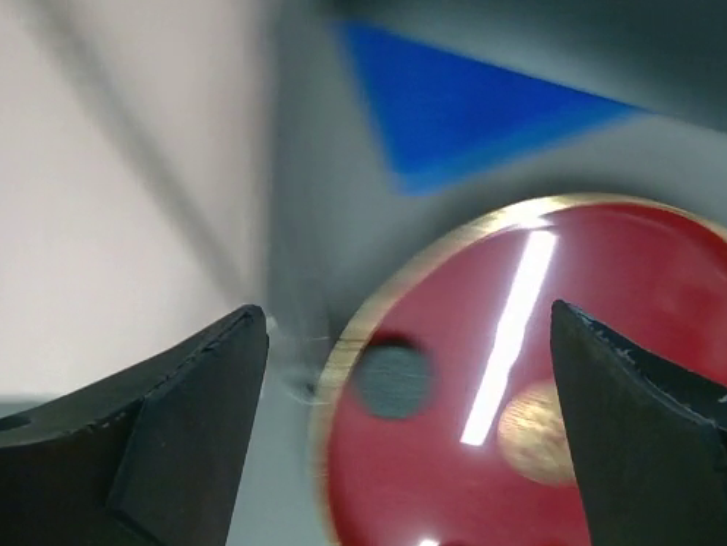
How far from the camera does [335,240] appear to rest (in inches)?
12.34

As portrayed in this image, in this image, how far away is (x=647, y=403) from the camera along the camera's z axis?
0.086m

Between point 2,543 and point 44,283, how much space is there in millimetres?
267

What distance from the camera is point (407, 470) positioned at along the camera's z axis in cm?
35.2

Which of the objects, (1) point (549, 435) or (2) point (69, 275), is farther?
(1) point (549, 435)

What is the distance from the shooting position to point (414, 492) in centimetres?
35.6

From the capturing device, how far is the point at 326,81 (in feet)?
0.950

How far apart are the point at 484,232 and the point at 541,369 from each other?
3.74 inches

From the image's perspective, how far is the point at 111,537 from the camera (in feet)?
0.256

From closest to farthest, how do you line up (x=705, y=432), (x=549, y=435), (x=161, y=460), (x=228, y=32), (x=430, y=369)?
(x=705, y=432) < (x=161, y=460) < (x=228, y=32) < (x=430, y=369) < (x=549, y=435)

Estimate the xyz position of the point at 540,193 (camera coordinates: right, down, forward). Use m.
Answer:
(0.099, -0.044, 0.312)

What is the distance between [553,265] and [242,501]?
0.764 ft

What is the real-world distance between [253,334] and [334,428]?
7.91 inches

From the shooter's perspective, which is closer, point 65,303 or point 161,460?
point 161,460

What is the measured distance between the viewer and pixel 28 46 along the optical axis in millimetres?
269

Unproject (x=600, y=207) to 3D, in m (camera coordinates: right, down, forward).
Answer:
(0.128, -0.036, 0.300)

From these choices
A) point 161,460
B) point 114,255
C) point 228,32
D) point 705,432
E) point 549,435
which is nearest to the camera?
point 705,432

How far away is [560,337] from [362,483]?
0.247 m

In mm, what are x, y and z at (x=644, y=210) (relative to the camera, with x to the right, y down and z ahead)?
(152, -34, 298)

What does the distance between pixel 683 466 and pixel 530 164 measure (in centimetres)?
25.2

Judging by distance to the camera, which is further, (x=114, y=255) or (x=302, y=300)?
(x=302, y=300)

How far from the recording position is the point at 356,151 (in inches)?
11.82

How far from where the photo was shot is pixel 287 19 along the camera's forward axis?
0.280 metres
